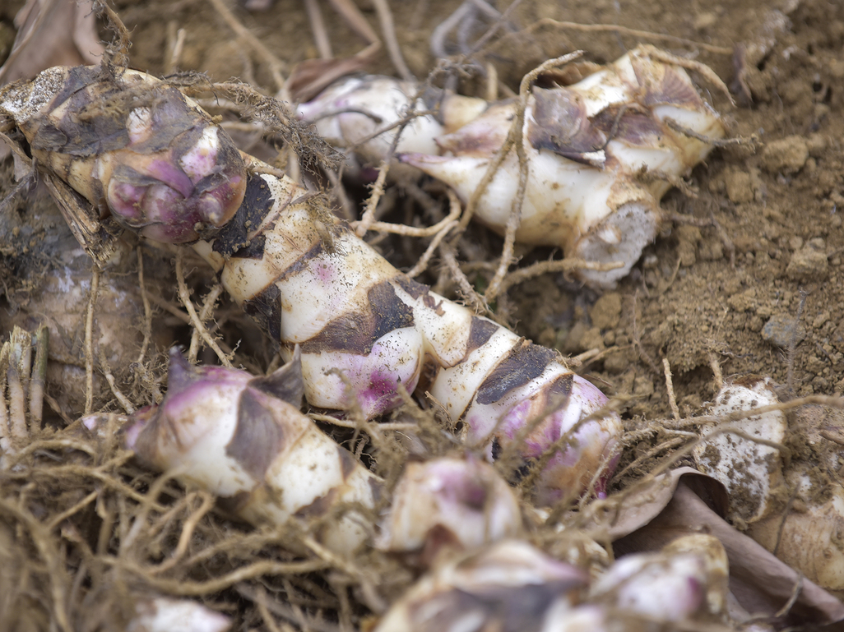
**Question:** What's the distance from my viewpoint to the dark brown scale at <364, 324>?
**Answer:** about 0.242 m

